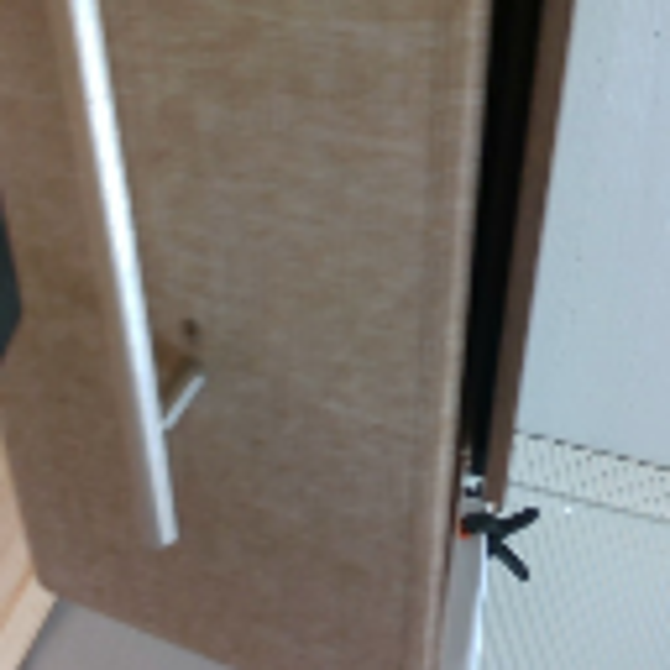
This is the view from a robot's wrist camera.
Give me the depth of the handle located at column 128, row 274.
Roughly 197mm
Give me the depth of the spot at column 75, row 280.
Roughly 244mm
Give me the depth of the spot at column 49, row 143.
Roughly 224mm
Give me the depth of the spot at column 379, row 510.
Roughly 241mm
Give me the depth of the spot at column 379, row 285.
Roughly 204mm
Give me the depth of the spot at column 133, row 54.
Roughly 201mm
